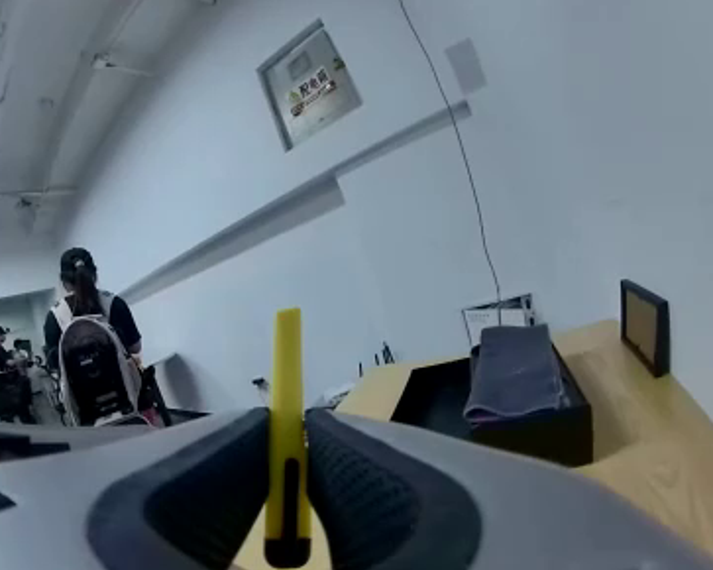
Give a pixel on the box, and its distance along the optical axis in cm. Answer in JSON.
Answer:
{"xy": [531, 429], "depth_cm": 31.3}

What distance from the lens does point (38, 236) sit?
9.556ft

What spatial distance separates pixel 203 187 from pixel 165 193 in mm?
475

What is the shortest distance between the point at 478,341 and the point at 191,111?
216.5 centimetres

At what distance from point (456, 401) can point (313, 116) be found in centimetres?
136.7

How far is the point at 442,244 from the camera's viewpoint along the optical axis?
1241 millimetres

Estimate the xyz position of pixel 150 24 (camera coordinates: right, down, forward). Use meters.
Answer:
(-1.365, -1.888, 1.327)

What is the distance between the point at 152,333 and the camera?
100.74 inches

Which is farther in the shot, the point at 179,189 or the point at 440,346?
the point at 179,189

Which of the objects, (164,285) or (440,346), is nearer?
(440,346)

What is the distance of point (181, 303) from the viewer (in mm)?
2224

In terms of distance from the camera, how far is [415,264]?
1.307m

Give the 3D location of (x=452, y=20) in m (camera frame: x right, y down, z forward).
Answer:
(0.406, -0.946, 0.871)

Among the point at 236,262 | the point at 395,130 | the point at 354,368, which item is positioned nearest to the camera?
the point at 395,130

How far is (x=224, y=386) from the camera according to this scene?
217.6 cm

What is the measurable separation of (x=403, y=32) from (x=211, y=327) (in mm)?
2222

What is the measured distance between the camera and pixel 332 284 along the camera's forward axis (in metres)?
1.603

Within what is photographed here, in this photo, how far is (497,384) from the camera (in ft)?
1.291
